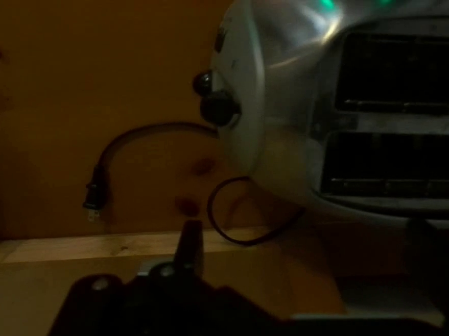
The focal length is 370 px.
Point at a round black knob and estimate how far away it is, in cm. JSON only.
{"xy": [219, 107], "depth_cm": 22.2}
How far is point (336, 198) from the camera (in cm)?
22.6
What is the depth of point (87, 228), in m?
0.44
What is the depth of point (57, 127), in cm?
38.6
